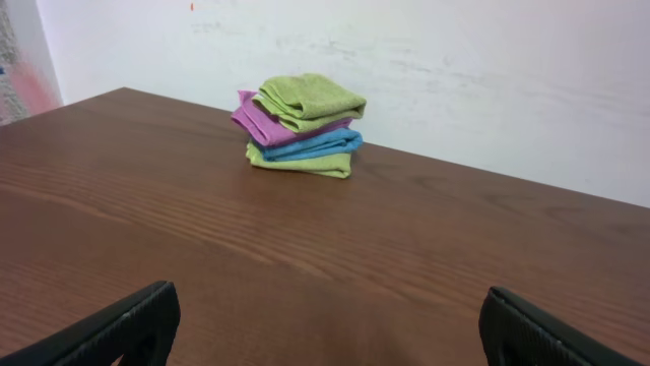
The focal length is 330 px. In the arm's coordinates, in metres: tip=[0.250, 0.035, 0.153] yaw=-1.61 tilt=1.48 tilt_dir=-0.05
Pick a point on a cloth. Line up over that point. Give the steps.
Cloth: pixel (271, 135)
Where the gripper would land: below the image
Offset right in the image ≈ -0.061 m
Offset up in the image ≈ 0.345 m
Image right, in the arm's axes = (cos(yaw), sin(yaw)) = (cos(-1.61), sin(-1.61)) = (-0.039, -0.999)
Image up, in the arm's axes = (-sin(yaw), cos(yaw)) = (0.999, -0.039)
Move = offset right × image right + offset up × image up = -0.061 × (-0.039, -0.999) + 0.345 × (0.999, -0.039) = (0.347, 0.047) m
New position = tip + move = (0.250, 0.035) + (0.347, 0.047) = (0.597, 0.082) m
Length of the move = √(0.347² + 0.047²) = 0.350 m
Already lined up (within 0.02 m)? 0.350 ≥ 0.02, so no
